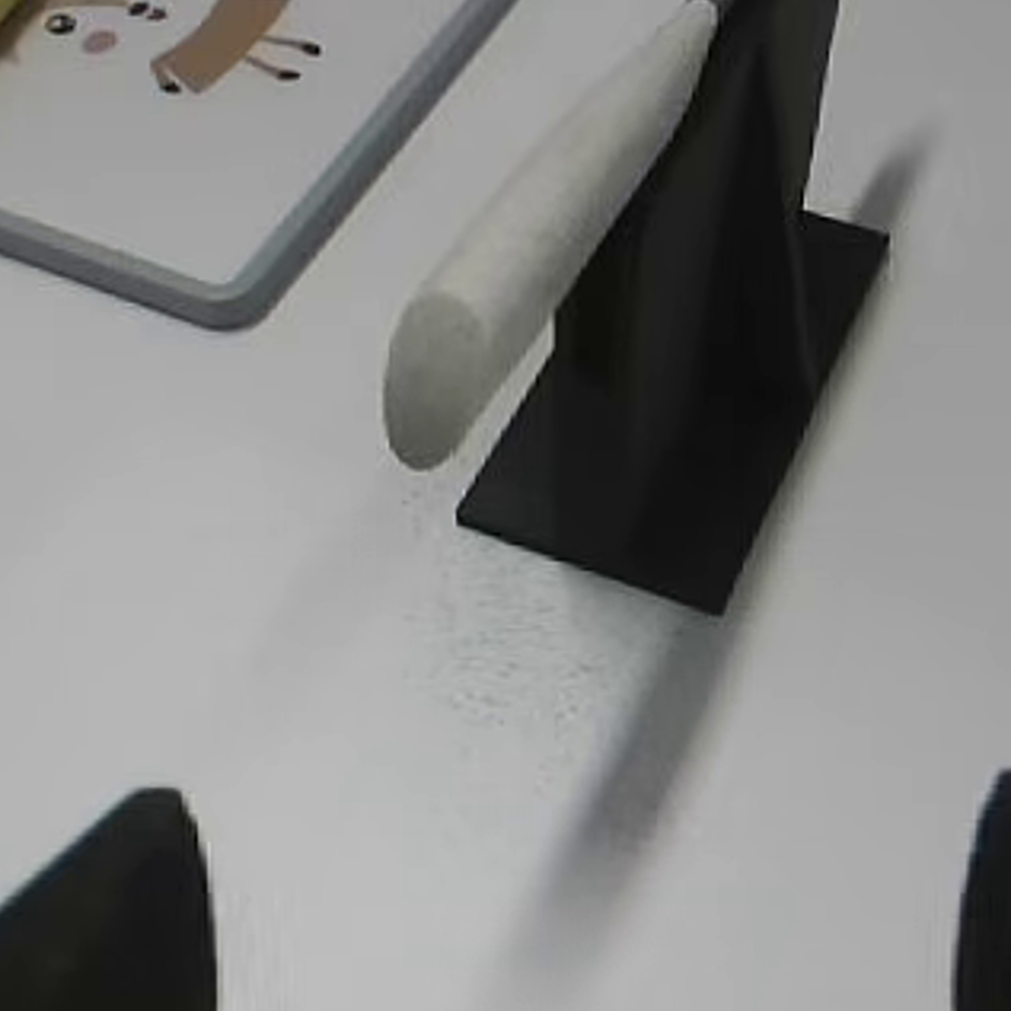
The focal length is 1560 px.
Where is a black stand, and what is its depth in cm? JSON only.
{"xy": [687, 384], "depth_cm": 41.2}
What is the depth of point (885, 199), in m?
0.512
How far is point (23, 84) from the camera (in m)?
0.523
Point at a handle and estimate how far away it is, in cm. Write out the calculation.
Position in the image: (543, 215)
Edges: (501, 191), (588, 255)
Size in the image = √((588 − 501)² + (255 − 191)²) = 108 px
Physical size ≈ 2.1 cm
Distance = focal length × physical size / size in the image = 1560 × 2.1 / 108 = 30.3 cm
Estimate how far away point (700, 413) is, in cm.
43.8
